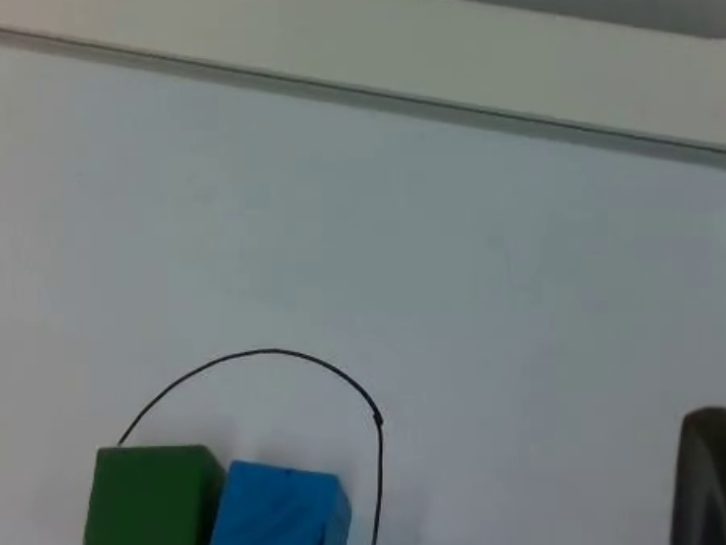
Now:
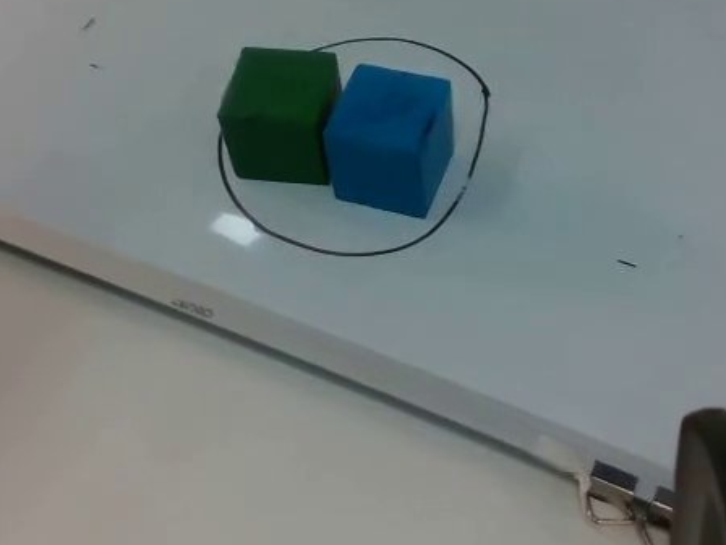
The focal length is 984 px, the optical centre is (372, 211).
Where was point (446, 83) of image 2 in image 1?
[333, 479]
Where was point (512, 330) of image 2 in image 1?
out of view
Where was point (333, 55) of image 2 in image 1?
[203, 445]
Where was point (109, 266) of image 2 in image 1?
out of view
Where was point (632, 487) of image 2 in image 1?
out of view
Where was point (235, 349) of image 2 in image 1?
out of view
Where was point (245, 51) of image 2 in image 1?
[102, 454]
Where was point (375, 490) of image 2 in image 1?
out of view
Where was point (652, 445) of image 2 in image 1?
out of view
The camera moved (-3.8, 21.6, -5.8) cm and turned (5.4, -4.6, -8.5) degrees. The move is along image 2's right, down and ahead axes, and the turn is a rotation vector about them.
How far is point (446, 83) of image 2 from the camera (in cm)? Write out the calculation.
Same point in image 1: (333, 479)
Lens distortion: small
Corrected for the turn = (333, 479) rotated by (-5.4, 4.6, 8.5) degrees = (364, 578)
Parallax in y = 578 - 83 = 495 px
Pixels from centre = 578 - 211 = 367 px
Depth = (focal length * move down - pixels from centre * move ahead) / parallax = (984 * 21.6 - 367 * (-5.8)) / 495 = (21254.4 - (-2128.6)) / 495 = 23383 / 495 = 47.2 cm
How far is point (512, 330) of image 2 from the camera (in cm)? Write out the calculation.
Same point in image 1: out of view, so can't triangulate
Estimated depth ~ 44.7 cm
